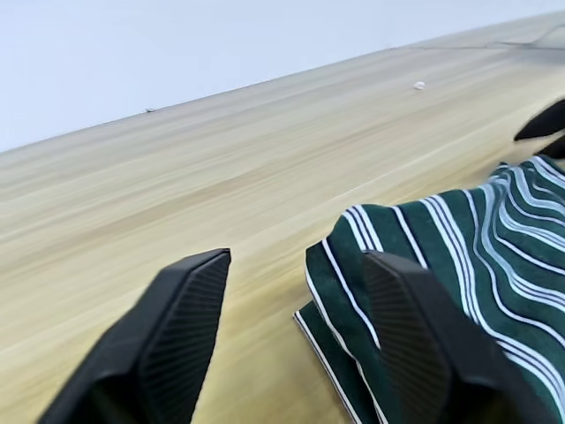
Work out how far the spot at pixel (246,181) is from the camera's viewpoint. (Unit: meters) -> Close to 0.316 m.
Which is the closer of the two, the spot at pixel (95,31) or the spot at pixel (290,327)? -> It's the spot at pixel (290,327).
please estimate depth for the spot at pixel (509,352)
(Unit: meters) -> About 0.131 m from the camera.
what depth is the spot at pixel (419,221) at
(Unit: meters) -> That's 0.162 m.
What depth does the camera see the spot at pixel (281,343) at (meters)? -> I'd say 0.155 m.
